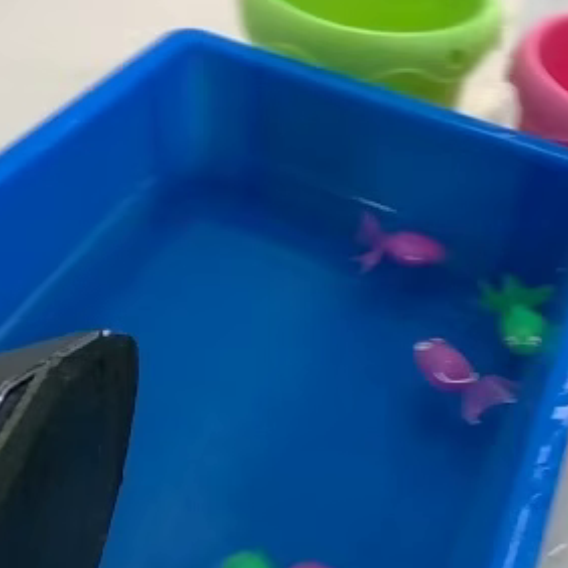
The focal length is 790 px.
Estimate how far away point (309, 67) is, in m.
0.307
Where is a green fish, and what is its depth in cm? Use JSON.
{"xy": [526, 331], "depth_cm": 28.1}
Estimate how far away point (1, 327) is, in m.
0.269
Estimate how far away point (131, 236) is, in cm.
31.5
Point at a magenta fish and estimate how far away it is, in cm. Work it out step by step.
Pixel: (442, 365)
Endpoints: (415, 355), (494, 405)
Size in the image = √((494 − 415)² + (405 − 355)²) = 93 px
Actual size ≈ 3.3 cm
Depth = focal length × actual size / size in the image = 790 × 3.3 / 93 = 28.0 cm
